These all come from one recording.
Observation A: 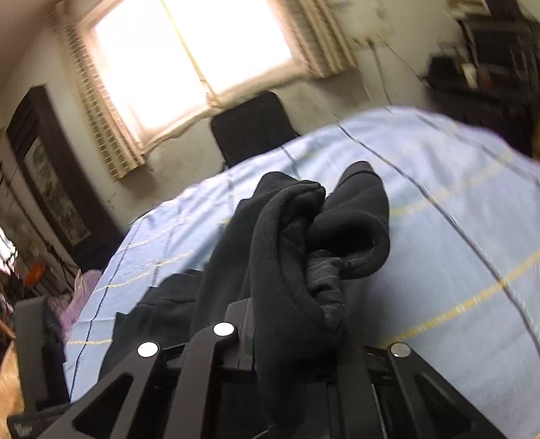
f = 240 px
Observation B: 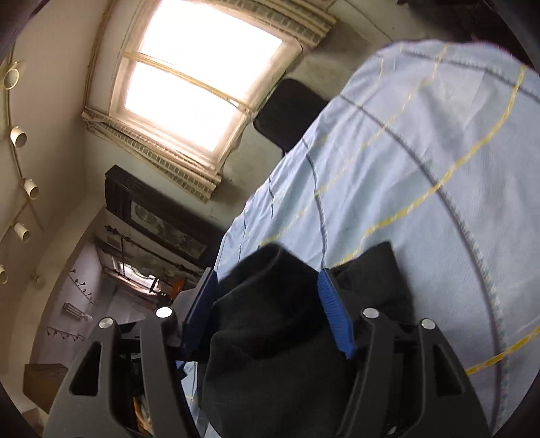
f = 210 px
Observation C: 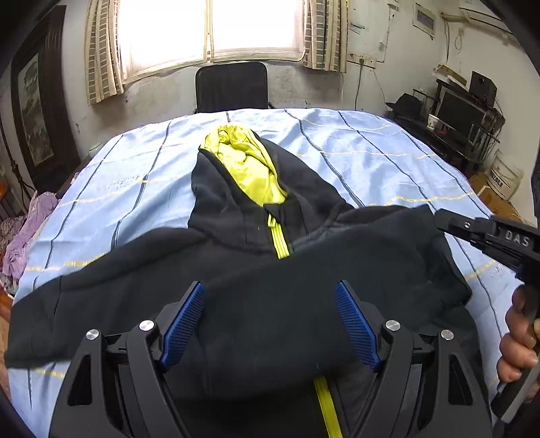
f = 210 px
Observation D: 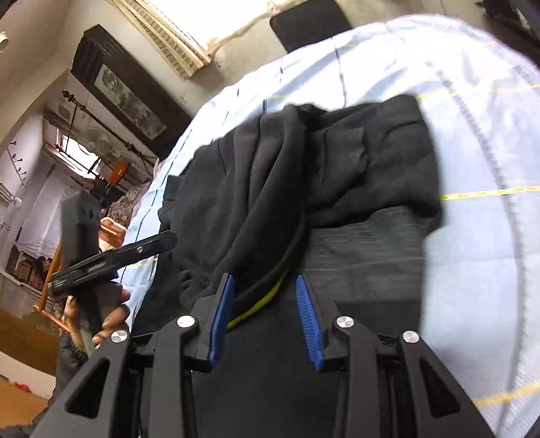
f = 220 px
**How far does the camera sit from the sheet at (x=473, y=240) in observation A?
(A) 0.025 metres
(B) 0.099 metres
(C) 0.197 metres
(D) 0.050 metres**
C

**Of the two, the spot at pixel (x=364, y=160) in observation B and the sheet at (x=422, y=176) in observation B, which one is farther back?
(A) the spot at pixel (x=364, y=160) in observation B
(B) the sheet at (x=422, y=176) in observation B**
A

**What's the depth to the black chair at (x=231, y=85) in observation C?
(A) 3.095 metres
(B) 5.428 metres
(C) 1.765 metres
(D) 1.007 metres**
D

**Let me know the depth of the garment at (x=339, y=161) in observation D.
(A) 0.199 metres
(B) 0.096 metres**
A

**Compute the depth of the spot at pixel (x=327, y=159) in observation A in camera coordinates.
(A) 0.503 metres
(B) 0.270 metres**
A

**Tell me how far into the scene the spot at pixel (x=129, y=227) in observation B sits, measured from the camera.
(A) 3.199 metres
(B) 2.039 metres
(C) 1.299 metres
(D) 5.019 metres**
B

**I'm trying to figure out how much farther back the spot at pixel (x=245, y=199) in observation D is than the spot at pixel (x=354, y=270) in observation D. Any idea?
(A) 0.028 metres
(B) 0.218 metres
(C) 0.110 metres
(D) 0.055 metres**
D

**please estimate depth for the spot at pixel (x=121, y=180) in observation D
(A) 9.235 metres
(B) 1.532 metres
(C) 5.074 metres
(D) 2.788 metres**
D

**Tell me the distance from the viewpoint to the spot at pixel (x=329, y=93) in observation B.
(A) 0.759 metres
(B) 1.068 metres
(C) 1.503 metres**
B

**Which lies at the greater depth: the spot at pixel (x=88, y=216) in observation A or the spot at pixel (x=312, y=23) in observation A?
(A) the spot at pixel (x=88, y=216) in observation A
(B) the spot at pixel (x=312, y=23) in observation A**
A

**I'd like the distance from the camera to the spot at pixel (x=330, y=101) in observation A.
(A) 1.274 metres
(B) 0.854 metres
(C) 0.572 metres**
A

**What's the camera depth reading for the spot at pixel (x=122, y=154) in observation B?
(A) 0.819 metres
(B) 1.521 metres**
B

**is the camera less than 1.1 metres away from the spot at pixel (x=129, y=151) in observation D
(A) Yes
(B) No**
B

